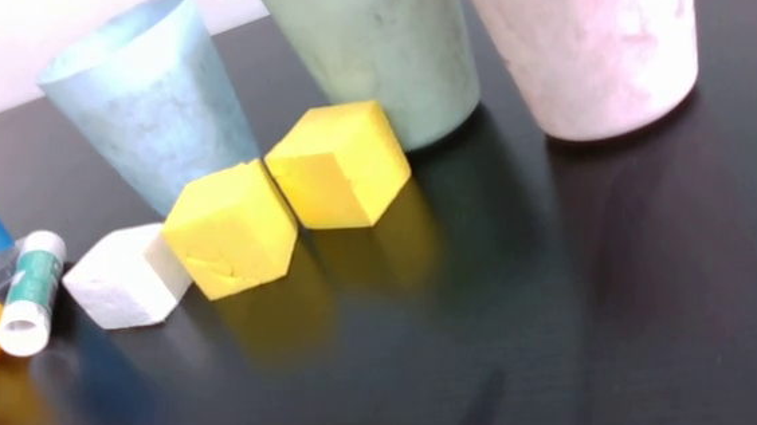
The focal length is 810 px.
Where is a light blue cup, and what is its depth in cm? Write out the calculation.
Pixel: (144, 86)
Endpoints: (94, 145), (222, 63)
Size in the image = sqrt((222 - 94)^2 + (145 - 63)^2) = 152 px
Real size: about 6.4 cm
Distance = focal length * real size / size in the image = 810 * 6.4 / 152 = 34.1 cm
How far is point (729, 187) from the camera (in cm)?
23.4
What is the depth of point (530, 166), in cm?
28.5
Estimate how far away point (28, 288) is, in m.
0.343
